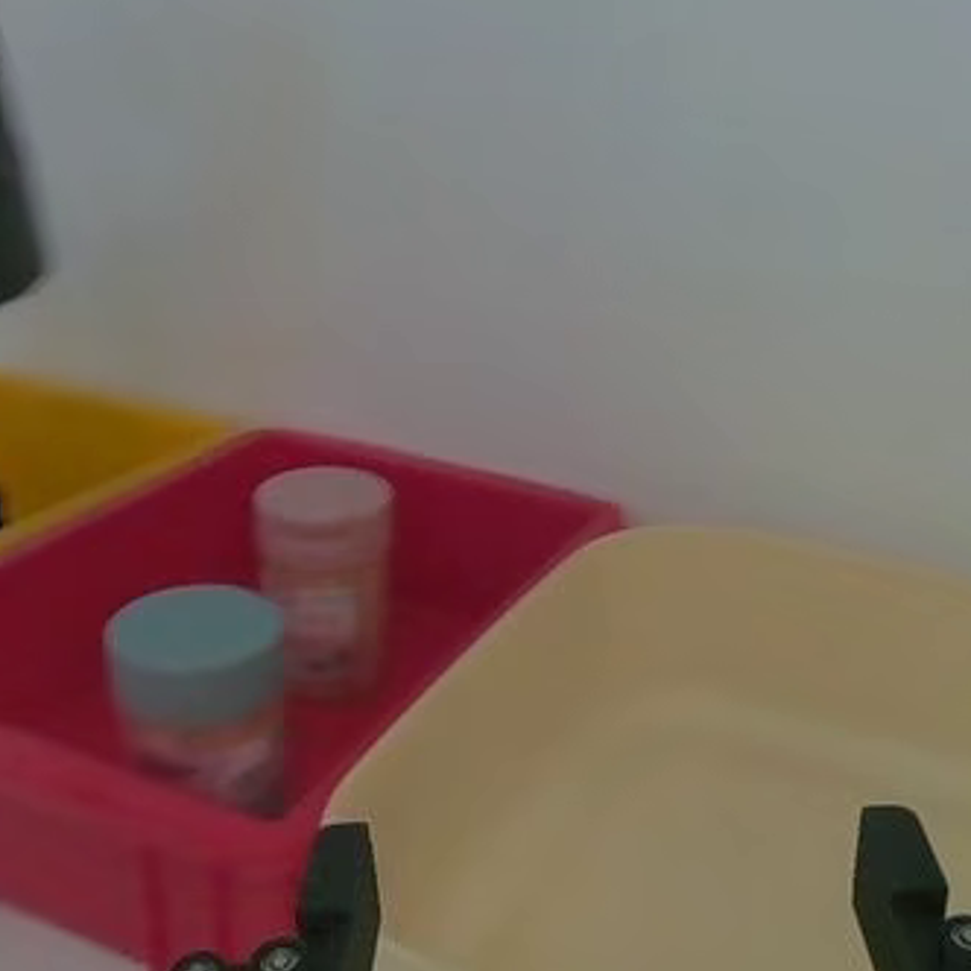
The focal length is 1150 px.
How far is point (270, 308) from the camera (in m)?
0.504
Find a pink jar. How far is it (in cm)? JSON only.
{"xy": [320, 516], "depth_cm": 41.1}
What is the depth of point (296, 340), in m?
0.506
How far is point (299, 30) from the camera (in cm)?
44.1
